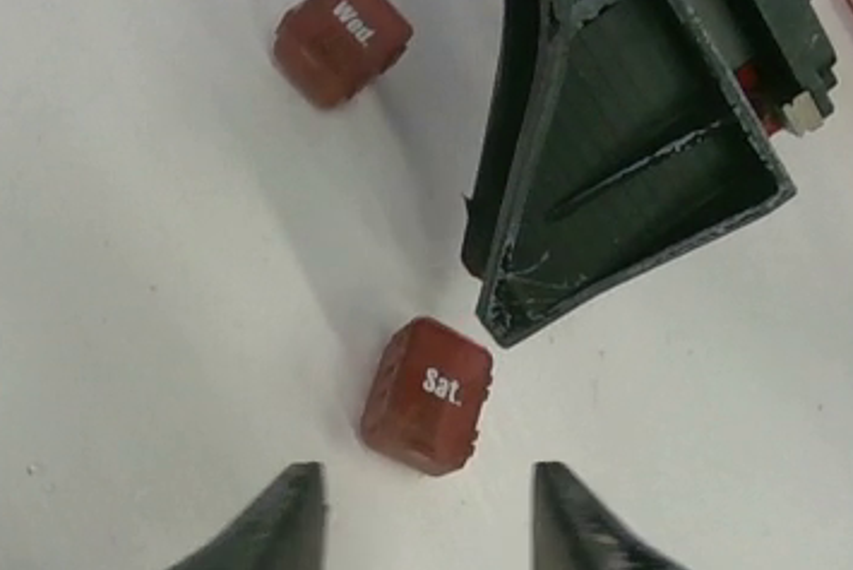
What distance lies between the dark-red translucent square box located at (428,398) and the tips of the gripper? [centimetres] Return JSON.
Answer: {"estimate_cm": 10.4}
